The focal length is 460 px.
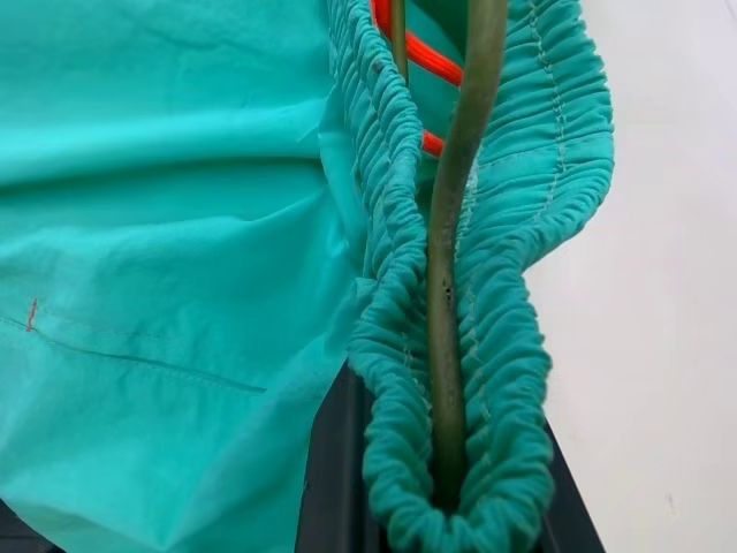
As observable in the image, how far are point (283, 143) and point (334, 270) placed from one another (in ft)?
0.13

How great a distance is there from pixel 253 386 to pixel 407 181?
67 mm

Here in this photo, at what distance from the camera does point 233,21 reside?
0.446 feet

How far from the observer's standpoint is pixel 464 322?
6.3 centimetres

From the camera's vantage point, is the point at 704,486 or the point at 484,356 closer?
the point at 484,356

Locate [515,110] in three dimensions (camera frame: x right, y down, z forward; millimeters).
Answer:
(30, -33, 88)

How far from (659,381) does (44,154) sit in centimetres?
25.6

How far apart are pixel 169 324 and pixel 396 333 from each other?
0.08m

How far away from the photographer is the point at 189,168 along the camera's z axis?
0.13m

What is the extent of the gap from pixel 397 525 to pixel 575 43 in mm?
89

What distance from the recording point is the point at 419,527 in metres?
0.05

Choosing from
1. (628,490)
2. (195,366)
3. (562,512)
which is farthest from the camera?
(628,490)

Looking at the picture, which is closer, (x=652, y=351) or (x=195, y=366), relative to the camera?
(x=195, y=366)

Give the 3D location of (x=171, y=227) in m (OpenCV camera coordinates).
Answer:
(-0.052, -0.013, 0.123)

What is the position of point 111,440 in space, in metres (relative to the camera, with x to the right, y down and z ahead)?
(-0.065, 0.042, 0.116)

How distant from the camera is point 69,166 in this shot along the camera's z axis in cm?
13.2

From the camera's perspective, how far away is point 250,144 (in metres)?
0.13

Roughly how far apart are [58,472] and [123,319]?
0.04 m

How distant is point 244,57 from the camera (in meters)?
0.14

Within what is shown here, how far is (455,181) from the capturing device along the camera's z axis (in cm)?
6.7

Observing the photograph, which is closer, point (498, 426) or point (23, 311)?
point (498, 426)

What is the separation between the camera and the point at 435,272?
0.215 feet

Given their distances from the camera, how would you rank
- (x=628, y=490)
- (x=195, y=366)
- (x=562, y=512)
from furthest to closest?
(x=628, y=490) > (x=195, y=366) > (x=562, y=512)
